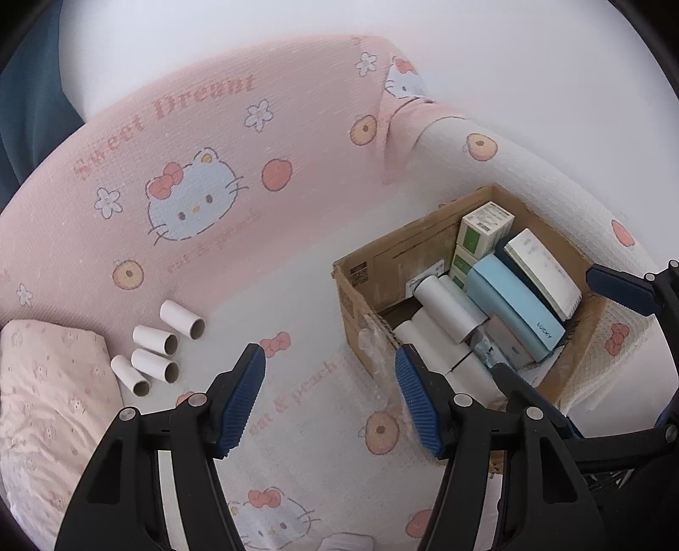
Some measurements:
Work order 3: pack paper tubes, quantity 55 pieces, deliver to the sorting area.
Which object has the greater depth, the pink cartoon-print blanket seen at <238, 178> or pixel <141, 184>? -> the pink cartoon-print blanket seen at <238, 178>
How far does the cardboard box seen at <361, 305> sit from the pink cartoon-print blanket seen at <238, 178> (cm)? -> 37.0 cm
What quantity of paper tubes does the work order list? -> 55 pieces.
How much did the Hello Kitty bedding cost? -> Can't tell from the photo.
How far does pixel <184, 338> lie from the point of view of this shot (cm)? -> 43.4 cm
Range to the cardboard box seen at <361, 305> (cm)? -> 24.4 cm
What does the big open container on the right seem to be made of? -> Cardboard.
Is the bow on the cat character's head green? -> No, it's red or pinkish-red.
